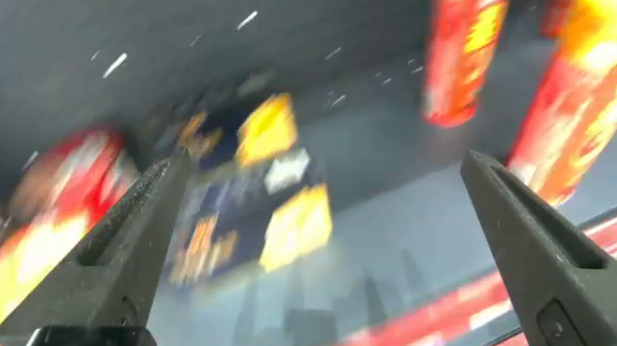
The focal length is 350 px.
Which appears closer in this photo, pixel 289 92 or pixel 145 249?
pixel 145 249

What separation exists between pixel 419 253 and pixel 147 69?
13.51 inches

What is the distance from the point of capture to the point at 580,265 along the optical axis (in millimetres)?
77

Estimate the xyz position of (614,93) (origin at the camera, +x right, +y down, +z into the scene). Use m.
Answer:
(0.232, -0.060, 0.271)

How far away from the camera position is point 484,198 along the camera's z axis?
0.107 meters

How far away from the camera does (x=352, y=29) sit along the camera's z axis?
17.58 inches

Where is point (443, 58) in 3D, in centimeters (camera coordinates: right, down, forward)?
(15.6, -13.2, 41.1)

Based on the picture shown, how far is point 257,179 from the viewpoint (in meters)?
0.296

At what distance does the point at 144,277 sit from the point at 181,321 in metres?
0.282

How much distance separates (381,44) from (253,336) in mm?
391

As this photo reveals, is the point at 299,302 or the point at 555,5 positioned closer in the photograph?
the point at 299,302

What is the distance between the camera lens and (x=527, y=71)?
534 millimetres

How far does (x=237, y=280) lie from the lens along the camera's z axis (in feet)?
1.141

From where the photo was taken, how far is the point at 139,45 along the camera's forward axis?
13.91 inches

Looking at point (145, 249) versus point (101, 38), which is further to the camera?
point (101, 38)

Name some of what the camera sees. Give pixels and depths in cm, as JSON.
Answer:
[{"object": "blue boxes", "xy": [224, 230], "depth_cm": 29.1}, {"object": "chip cans", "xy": [464, 48], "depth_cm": 39.1}]

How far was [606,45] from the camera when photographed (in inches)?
9.88

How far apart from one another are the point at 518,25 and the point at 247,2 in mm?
437
